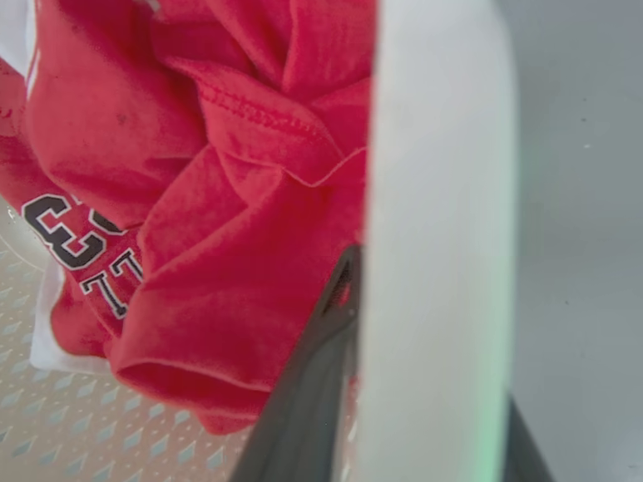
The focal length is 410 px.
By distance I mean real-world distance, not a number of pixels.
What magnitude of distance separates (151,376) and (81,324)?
0.198 ft

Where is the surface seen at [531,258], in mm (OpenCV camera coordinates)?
(112, 10, 208)

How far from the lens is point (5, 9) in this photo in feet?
0.53

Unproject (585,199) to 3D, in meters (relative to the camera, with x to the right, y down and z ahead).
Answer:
(0.133, -0.021, 0.191)

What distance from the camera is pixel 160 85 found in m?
0.15

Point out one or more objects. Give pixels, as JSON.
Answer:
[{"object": "handle", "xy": [434, 187]}]

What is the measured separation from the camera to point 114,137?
153 mm

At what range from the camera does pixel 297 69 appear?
134mm

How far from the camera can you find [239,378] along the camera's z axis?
0.14 metres

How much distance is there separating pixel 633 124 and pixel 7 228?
0.36 metres

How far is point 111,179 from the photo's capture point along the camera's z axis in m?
0.17

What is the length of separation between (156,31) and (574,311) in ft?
0.76

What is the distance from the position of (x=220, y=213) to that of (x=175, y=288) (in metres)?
0.03

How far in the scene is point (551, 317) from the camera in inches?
8.35

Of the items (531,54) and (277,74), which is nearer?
(277,74)

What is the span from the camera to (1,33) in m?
0.16

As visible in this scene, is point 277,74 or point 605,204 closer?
point 277,74
